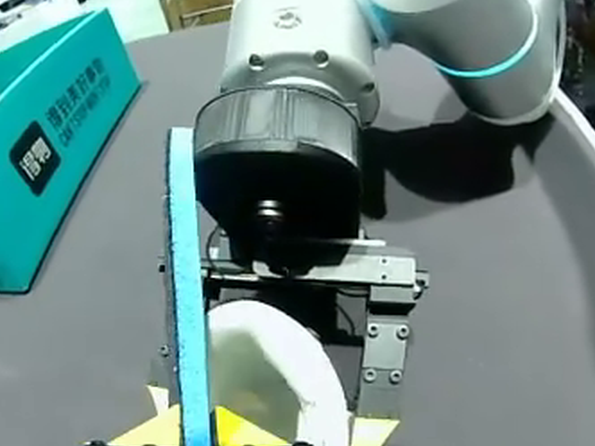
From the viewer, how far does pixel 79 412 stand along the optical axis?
0.653 feet

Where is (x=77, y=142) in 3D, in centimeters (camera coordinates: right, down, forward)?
(-23.1, -9.5, 35.6)

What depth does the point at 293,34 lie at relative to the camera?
190 millimetres

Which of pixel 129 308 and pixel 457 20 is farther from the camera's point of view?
pixel 129 308

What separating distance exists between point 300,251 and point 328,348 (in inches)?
3.55

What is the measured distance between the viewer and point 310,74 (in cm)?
19.1

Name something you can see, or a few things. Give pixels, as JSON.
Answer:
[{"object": "insole", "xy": [181, 273]}]

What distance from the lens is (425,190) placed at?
1.034 ft

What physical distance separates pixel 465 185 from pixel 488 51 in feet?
0.45

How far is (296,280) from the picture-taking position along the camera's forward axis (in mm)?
168

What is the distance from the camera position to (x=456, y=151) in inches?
13.80

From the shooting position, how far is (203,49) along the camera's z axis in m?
0.58

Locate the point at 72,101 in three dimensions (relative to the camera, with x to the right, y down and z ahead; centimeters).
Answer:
(-23.3, -14.1, 34.3)

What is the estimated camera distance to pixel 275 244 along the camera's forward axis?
0.550 feet

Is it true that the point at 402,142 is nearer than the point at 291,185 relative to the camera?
No

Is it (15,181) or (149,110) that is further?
(149,110)

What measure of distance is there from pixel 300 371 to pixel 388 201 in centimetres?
21.3

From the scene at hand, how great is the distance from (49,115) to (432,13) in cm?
34.2
